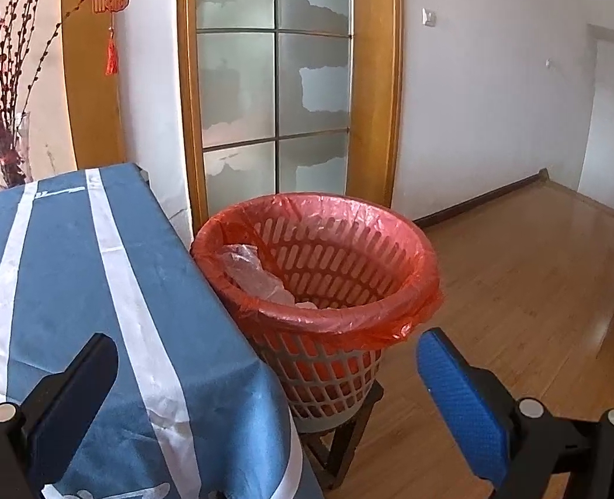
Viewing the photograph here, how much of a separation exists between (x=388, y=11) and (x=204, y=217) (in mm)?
1232

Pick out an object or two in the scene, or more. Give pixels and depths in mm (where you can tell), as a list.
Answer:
- red-lined basket bin (322, 295): 601 mm
- glass door (275, 56)

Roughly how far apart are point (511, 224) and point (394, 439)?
1930 mm

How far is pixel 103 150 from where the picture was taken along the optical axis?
0.935 m

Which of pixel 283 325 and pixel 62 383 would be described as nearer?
pixel 62 383

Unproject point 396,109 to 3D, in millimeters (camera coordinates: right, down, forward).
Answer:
(436, -649, 1575)

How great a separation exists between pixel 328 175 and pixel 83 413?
74.80 inches

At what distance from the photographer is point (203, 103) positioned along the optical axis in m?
1.353

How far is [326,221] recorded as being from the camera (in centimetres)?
54.7

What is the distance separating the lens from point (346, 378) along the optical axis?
398 millimetres

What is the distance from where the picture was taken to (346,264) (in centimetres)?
56.3

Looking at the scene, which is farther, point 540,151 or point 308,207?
point 540,151

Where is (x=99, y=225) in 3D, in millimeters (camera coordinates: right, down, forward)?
(-267, -29, 411)

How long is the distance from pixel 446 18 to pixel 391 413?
1881 millimetres

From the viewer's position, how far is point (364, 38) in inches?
60.70

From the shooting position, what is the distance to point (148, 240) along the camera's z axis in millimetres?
385

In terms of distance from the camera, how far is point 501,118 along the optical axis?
2.252 metres

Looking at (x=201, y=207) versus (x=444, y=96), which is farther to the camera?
(x=444, y=96)
